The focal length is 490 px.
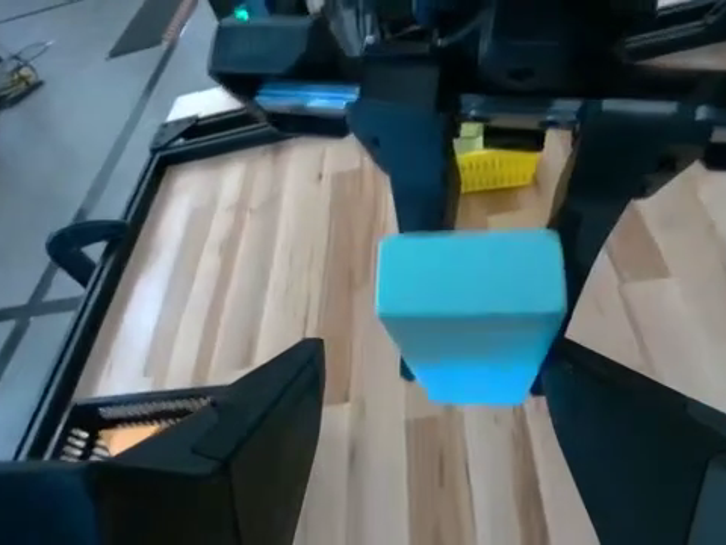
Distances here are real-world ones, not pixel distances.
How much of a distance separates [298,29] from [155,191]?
592 mm

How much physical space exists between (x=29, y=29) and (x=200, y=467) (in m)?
5.992

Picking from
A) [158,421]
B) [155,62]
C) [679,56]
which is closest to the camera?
[158,421]

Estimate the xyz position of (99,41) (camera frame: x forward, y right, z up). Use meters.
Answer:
(4.104, -2.133, 1.871)

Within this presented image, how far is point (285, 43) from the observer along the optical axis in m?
0.132

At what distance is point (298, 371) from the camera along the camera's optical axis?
86 millimetres

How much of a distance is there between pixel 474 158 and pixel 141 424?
36.5 cm

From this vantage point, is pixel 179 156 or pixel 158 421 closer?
pixel 158 421

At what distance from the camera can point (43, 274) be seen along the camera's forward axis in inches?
89.39

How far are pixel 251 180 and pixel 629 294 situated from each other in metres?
0.446

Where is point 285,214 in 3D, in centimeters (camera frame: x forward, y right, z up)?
(56.0, -8.7, 6.6)

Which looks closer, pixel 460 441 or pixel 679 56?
pixel 460 441

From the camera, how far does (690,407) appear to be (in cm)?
6.9

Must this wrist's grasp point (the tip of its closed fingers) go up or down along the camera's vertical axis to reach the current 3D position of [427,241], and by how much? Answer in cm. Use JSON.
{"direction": "up", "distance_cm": 2.5}

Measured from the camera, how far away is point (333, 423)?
0.384 m

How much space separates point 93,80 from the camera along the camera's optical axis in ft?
11.854

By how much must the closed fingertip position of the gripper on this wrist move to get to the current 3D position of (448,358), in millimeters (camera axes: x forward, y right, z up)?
(-10, 0, 3)

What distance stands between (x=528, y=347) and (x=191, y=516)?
0.063 meters

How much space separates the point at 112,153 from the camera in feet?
9.347

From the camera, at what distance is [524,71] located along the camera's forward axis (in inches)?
5.11

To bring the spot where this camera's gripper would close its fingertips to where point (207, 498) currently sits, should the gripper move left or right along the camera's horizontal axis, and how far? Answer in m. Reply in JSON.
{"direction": "left", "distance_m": 0.034}

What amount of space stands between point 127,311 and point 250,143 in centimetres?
26.9

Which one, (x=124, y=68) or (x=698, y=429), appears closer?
(x=698, y=429)

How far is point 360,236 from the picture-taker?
503 mm

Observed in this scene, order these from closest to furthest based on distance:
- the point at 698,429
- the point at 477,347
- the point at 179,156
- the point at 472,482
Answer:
the point at 698,429 → the point at 477,347 → the point at 472,482 → the point at 179,156

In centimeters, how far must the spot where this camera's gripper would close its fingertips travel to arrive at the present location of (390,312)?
3.5

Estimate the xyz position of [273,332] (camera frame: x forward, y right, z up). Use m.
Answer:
(0.458, -0.082, -0.055)
